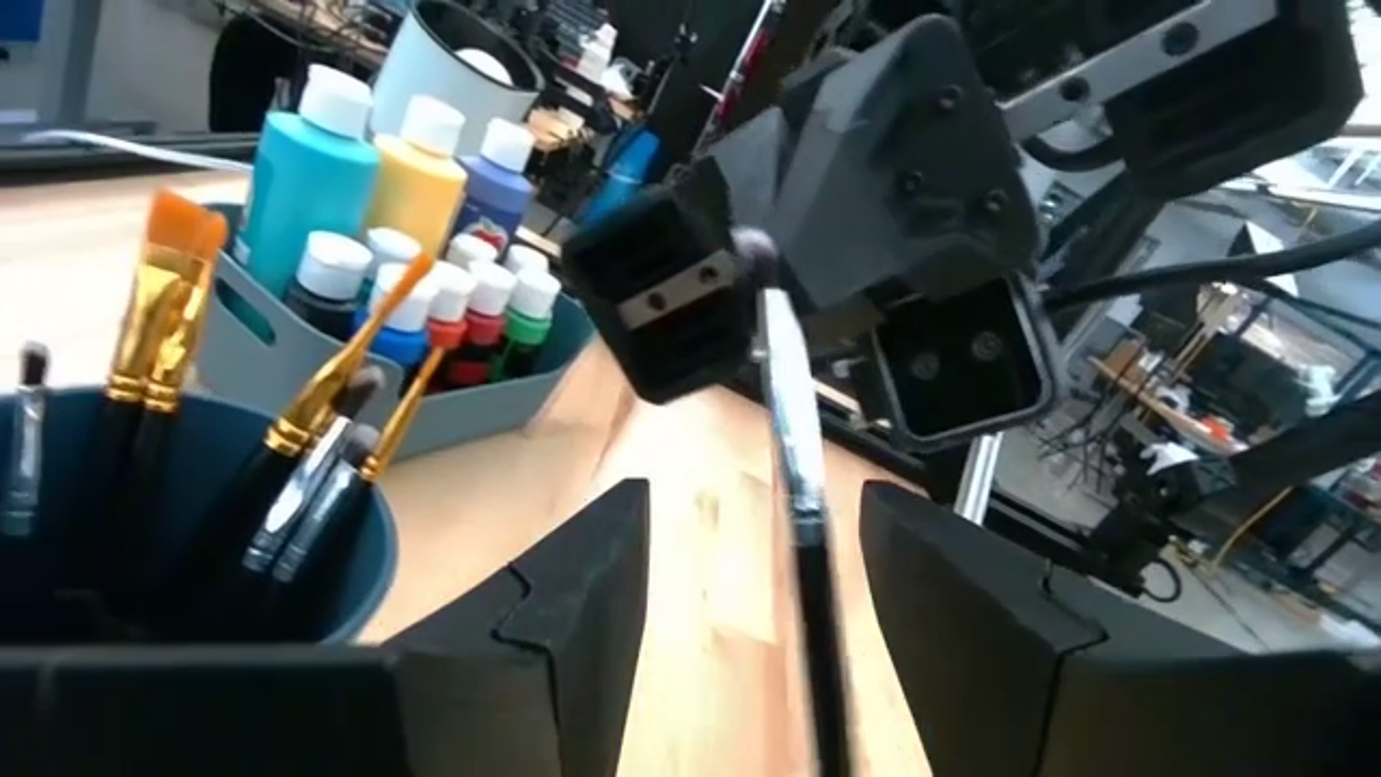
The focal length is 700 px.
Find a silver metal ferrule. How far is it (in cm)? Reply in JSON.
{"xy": [31, 396], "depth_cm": 14.4}
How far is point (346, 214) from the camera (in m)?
0.33
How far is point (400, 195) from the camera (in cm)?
36.2
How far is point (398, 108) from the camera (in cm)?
49.7
